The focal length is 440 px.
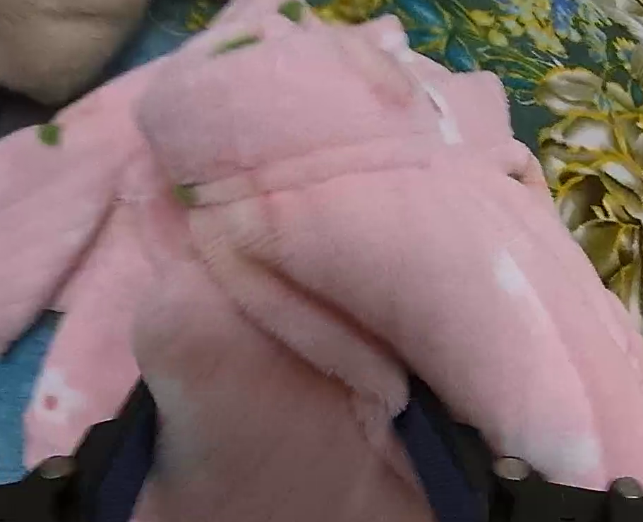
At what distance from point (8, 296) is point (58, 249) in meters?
0.04

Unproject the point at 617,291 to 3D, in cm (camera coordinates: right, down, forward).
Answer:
(18.3, 1.9, 22.2)

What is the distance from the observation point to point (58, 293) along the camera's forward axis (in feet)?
0.70

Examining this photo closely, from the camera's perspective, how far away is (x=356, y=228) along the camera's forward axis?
99 mm

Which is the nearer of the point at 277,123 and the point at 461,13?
the point at 277,123

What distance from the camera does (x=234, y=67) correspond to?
0.353ft

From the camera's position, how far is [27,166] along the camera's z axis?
190 millimetres

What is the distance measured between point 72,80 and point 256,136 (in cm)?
19.0

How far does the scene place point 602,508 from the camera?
2.67 inches

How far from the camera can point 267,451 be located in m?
0.11

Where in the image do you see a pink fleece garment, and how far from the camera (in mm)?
(307, 264), 100 mm

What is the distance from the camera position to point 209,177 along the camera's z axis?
109 mm

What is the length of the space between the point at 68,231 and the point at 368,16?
21.6 cm

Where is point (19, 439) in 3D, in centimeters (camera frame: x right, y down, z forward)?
(-19.7, 12.0, 21.9)

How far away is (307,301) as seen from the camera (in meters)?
0.10

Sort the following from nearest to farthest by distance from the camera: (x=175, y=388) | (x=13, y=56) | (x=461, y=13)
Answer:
1. (x=175, y=388)
2. (x=13, y=56)
3. (x=461, y=13)

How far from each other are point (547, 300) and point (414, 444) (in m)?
0.05
